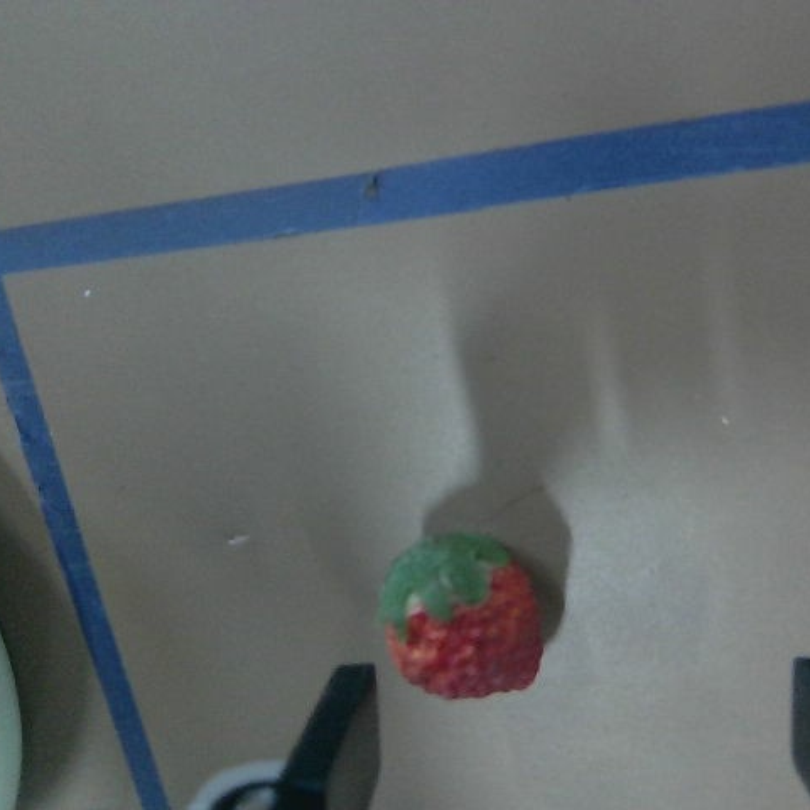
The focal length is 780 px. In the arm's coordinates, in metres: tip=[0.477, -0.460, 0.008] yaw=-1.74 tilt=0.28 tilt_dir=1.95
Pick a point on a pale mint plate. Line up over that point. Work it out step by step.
Pale mint plate: pixel (0, 718)
Going straight down, the gripper lands at: (590, 656)
Offset right in the image: about -0.142 m
Offset up in the image: about -0.021 m
Image right, in the arm's axes = (cos(yaw), sin(yaw)) = (cos(-1.74), sin(-1.74)) = (-0.168, -0.986)
Image up, in the arm's axes = (-sin(yaw), cos(yaw)) = (0.986, -0.168)
Move = offset right * image right + offset up * image up = -0.142 * (-0.168, -0.986) + (-0.021) * (0.986, -0.168) = (0.003, 0.144) m
New position = tip + move = (0.477, -0.460) + (0.003, 0.144) = (0.480, -0.316) m
Length of the move = sqrt(0.003^2 + 0.144^2) = 0.144 m
Lined up before moving (within 0.02 m)? 0.144 >= 0.02, so no
